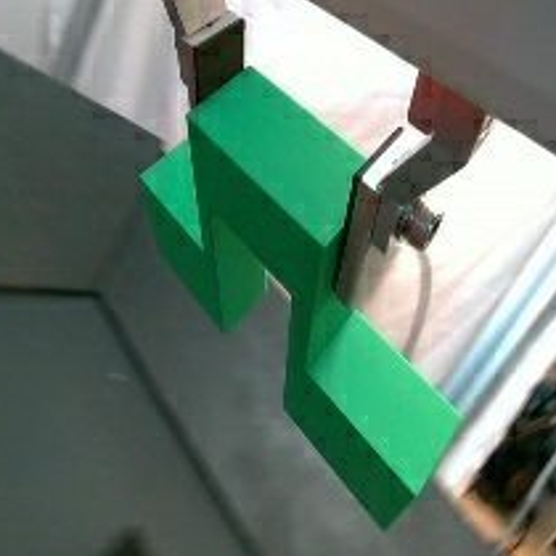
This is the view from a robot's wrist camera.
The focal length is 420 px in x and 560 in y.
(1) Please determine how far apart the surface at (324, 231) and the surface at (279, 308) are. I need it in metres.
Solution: approx. 0.463 m
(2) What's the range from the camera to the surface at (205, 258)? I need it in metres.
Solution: approx. 0.186 m
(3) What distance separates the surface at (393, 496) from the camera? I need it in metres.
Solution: approx. 0.153 m
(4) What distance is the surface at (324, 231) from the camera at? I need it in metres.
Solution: approx. 0.119 m
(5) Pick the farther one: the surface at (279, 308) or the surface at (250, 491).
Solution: the surface at (279, 308)
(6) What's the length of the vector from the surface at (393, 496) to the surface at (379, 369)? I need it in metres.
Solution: approx. 0.035 m
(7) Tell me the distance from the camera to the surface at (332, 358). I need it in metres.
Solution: approx. 0.164 m
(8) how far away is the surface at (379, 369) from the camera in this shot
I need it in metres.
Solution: approx. 0.162 m
